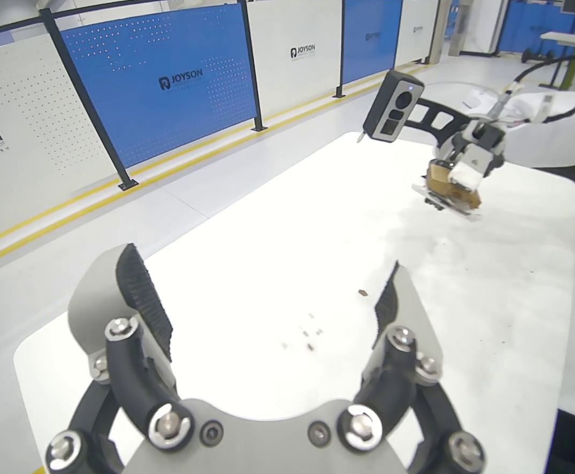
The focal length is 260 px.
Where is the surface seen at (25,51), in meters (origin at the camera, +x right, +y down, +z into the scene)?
(-1.475, -1.063, 1.272)

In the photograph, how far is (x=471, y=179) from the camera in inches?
8.12

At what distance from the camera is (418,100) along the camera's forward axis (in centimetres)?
29.7

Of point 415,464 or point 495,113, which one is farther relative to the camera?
point 495,113

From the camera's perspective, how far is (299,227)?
502 millimetres

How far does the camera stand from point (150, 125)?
194.1 cm

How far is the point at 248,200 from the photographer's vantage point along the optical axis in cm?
58.7

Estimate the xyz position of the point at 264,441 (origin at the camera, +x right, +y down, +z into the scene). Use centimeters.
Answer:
(-0.5, 4.5, 5.2)

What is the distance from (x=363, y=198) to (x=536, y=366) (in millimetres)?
389

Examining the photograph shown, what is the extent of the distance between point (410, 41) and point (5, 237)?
5359mm

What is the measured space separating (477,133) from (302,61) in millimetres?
3070

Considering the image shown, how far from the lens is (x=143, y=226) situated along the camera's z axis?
5.212 feet

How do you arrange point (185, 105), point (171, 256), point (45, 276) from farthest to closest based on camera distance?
1. point (185, 105)
2. point (45, 276)
3. point (171, 256)

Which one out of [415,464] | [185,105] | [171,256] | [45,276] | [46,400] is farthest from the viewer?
[185,105]

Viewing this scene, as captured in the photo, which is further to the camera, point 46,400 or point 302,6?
point 302,6

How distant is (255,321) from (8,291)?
1.749 meters

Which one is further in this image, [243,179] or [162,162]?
[162,162]

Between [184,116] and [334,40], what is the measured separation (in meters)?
2.011

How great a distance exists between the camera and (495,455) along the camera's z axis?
0.720 feet

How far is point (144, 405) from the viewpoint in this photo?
5.8 cm

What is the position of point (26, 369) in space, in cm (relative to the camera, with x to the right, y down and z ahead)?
(-36.4, 18.4, 30.0)

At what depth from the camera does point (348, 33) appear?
3.044 metres

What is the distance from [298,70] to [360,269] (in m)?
2.972
